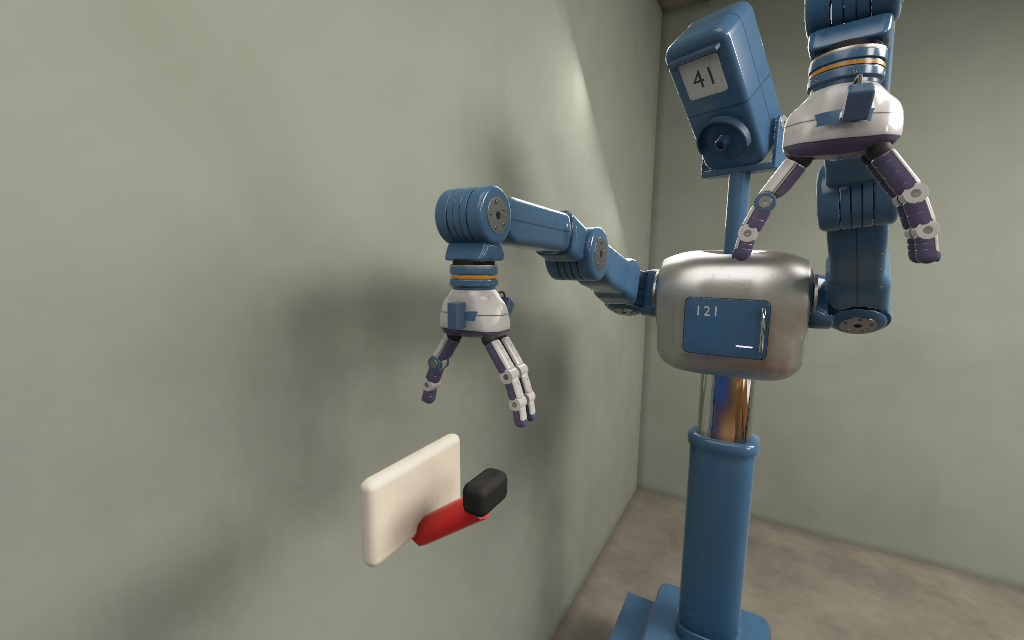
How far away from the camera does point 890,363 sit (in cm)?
199.3

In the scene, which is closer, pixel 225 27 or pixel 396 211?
pixel 225 27

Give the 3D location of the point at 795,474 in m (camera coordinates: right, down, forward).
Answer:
(1.416, 0.772, 2.228)

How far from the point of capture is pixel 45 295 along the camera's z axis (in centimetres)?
40.3

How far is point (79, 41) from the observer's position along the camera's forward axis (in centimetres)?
40.9

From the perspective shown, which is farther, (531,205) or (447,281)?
(447,281)

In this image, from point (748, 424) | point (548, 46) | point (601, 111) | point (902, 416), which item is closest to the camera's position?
point (748, 424)

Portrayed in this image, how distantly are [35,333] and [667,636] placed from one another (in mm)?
1538

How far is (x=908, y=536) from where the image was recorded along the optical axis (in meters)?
2.033

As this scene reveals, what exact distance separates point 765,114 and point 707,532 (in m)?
1.028

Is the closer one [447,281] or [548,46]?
[447,281]

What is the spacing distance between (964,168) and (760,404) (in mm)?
1275

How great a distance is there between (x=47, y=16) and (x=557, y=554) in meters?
1.722

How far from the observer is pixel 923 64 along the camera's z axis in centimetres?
182.9

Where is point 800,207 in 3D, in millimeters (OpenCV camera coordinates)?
(1352, -527, 2090)

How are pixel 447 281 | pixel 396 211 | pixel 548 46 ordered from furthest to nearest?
pixel 548 46 → pixel 447 281 → pixel 396 211

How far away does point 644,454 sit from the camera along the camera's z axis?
2597 mm

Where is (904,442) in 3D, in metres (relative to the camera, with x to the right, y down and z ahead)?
(1.761, 0.550, 2.001)

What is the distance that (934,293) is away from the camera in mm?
1894

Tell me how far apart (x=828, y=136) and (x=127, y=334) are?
71.3 cm

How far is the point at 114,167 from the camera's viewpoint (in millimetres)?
438

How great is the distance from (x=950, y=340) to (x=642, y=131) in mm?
1598

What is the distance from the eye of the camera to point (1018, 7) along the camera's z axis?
168.4cm
